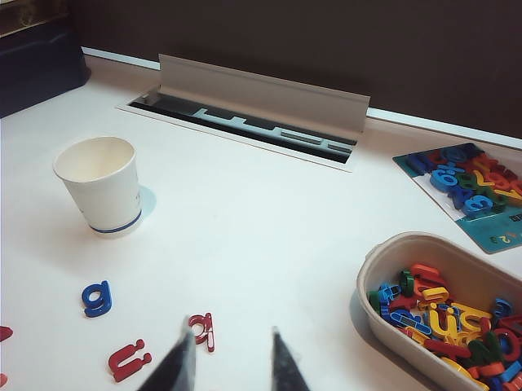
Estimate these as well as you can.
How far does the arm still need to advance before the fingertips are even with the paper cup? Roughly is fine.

approx. 28 cm

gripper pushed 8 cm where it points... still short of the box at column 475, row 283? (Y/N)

Y

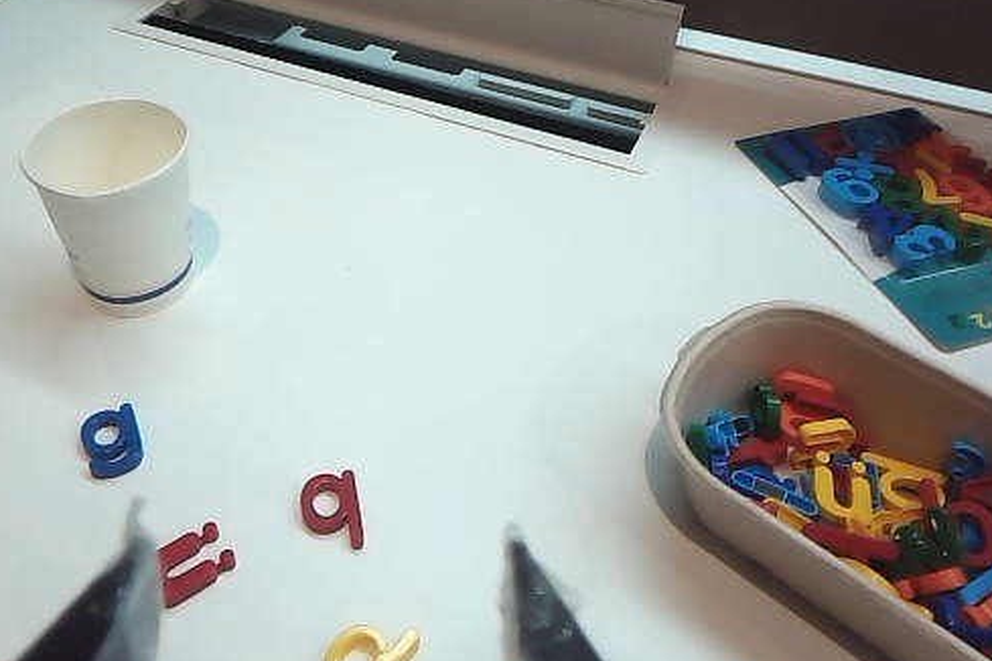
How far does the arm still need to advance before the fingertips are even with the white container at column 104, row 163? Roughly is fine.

approx. 33 cm

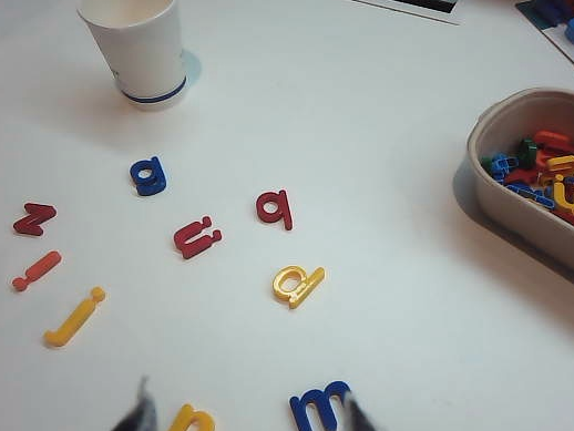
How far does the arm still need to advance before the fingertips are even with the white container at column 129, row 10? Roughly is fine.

approx. 36 cm

